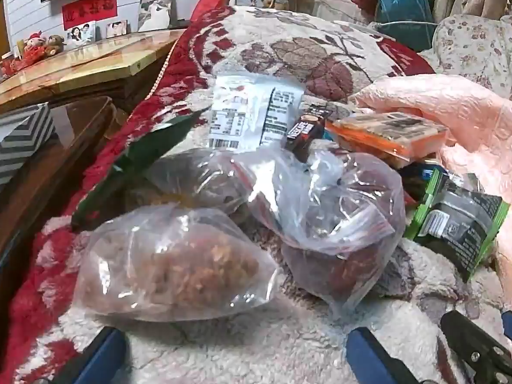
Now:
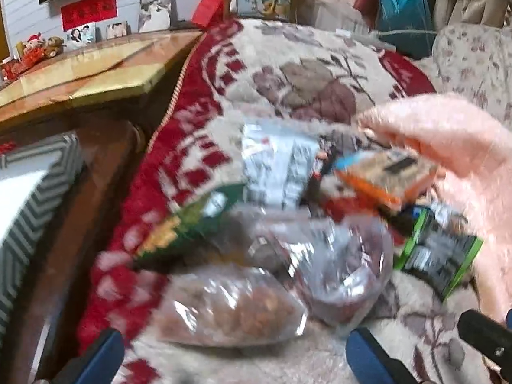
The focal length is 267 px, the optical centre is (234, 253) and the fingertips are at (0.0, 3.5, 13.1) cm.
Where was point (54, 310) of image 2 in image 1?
out of view
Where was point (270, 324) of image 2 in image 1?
[216, 285]
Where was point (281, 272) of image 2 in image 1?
[250, 225]
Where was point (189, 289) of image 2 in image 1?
[110, 236]
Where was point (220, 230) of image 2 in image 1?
[159, 160]
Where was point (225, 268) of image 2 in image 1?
[162, 209]
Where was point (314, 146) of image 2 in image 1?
[298, 93]
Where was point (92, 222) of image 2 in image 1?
[48, 185]
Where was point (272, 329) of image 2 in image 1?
[219, 293]
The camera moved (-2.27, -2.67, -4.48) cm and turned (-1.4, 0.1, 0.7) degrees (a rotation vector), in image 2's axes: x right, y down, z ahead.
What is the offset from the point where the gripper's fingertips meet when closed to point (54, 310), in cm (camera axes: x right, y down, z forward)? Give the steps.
Same point in image 1: out of view, so can't triangulate
Depth: about 15.3 cm
Right of the camera: about -12.7 cm
Down from the camera: about 4.0 cm
Offset = (right, down, depth) - fingertips = (-12.7, 4.0, 15.3) - (0.0, 3.5, 13.1) = (-12.7, 0.5, 2.2) cm
Would the fingertips close on that exact spot? no
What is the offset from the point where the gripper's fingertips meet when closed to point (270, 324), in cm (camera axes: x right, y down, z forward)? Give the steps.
Same point in image 1: (216, 285)
Lens distortion: small
Corrected for the turn = (216, 285) rotated by (1.4, -0.1, -0.7) degrees = (216, 279)
Parallax in x = 216 - 270 = -54 px
Pixels from centre = 216 - 234 = -18 px
Depth = (focal length * move right - pixels from centre * move ahead) / parallax = (267 * (-2.27) - (-18) * (-4.48)) / (-54) = (-606.09 - 80.64) / (-54) = -686.73 / (-54) = 12.7 cm
Right of the camera: about 1.8 cm
Down from the camera: about 3.5 cm
Offset = (right, down, depth) - fingertips = (1.8, 3.5, 12.7) - (0.0, 3.5, 13.1) = (1.8, 0.0, -0.4) cm
Would the fingertips close on that exact spot? yes
